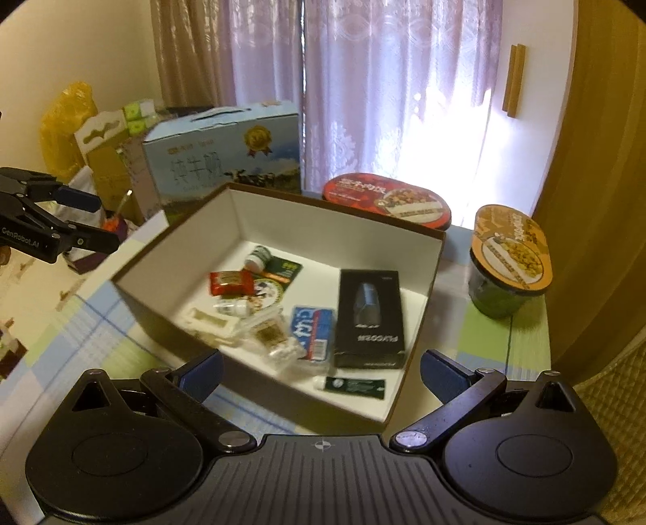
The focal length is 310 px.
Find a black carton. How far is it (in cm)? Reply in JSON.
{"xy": [368, 339], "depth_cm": 31.8}
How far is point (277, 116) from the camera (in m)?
0.434
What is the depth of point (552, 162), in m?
0.369
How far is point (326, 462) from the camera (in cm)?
5.1
